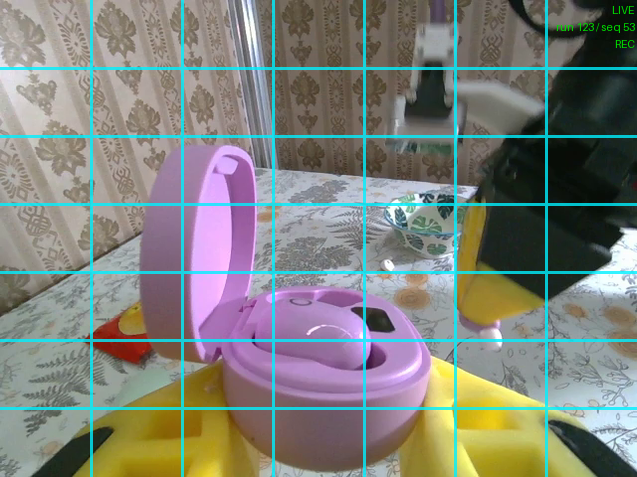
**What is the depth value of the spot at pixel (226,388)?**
approx. 7.8 centimetres

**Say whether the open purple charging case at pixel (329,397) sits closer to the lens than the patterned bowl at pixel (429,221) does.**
yes

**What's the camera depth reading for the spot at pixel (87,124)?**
approx. 54.3 centimetres

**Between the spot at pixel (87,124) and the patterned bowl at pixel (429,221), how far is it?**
approx. 50.1 centimetres

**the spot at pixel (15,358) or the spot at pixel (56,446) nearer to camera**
the spot at pixel (56,446)

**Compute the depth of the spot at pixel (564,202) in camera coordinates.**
approx. 17.4 centimetres

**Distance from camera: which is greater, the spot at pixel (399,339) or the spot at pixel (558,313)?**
the spot at pixel (558,313)

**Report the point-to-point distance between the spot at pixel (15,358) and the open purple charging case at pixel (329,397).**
approx. 47.0 centimetres

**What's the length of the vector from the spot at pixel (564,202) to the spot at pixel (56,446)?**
approx. 39.2 centimetres

